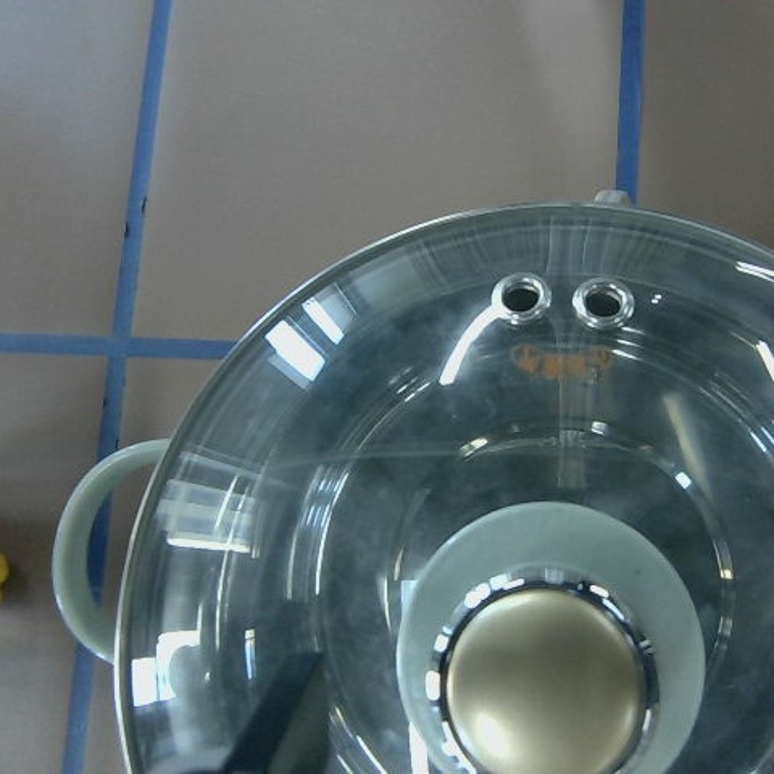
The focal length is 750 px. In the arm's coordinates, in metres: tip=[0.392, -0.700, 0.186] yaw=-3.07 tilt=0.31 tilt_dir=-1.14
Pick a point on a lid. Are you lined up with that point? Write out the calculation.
Lid: at (597, 362)
Going straight down, the gripper lands at: (548, 662)
Error right in the image: about 0.014 m
Error up in the image: about 0.073 m
Image right, in the arm's axes = (cos(yaw), sin(yaw)) = (cos(-3.07), sin(-3.07)) = (-0.997, -0.072)
Image up, in the arm's axes = (-sin(yaw), cos(yaw)) = (0.072, -0.997)
Move = error right * image right + error up * image up = 0.014 * (-0.997, -0.072) + 0.073 * (0.072, -0.997) = (-0.009, -0.074) m
New position = tip + move = (0.392, -0.700) + (-0.009, -0.074) = (0.383, -0.774) m
Distance to move = sqrt((-0.009)^2 + (-0.074)^2) = 0.075 m
Lined up (within 0.02 m)? 0.075 >= 0.02, so no
